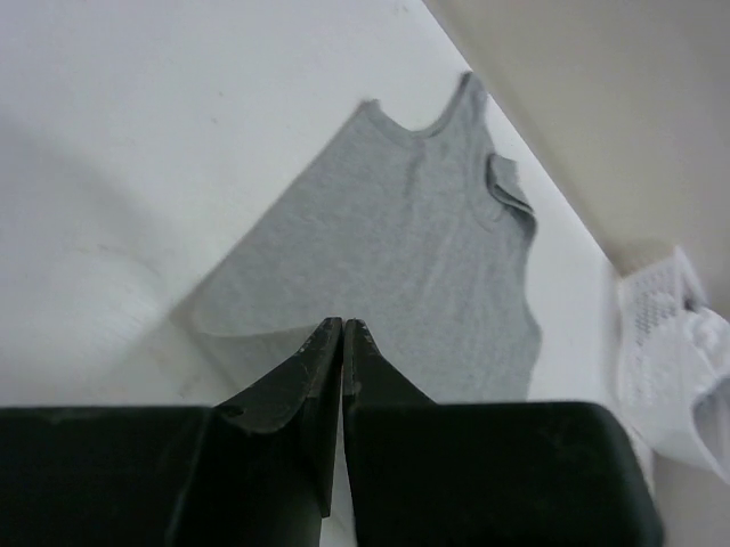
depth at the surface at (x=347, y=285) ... 37.3 centimetres
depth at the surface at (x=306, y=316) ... 33.9 centimetres
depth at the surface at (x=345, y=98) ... 41.5 centimetres
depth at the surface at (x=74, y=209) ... 24.7 centimetres
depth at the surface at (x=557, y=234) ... 68.3 centimetres
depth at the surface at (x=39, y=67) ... 24.8 centimetres
